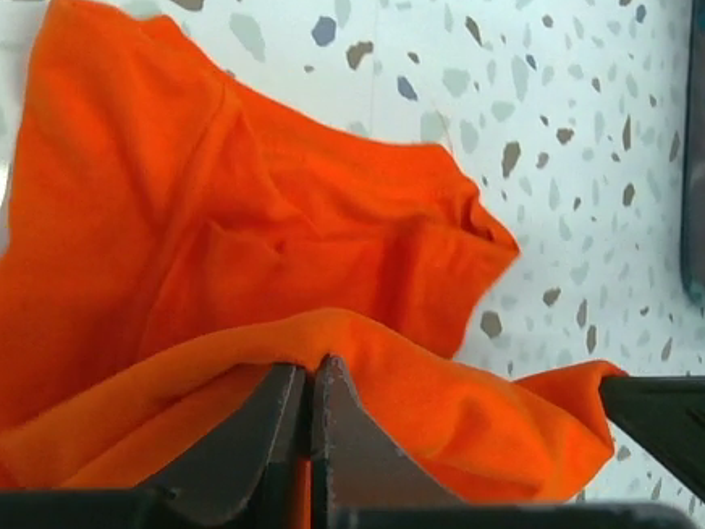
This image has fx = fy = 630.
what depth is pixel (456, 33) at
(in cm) 35.1
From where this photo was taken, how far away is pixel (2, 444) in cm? 21.0
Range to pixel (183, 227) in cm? 24.4
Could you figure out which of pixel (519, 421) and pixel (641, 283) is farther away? pixel (641, 283)
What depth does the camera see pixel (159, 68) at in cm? 23.4
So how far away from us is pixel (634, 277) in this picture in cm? 48.6
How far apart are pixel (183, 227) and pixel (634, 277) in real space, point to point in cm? 37.3
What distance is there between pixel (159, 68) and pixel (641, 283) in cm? 40.5
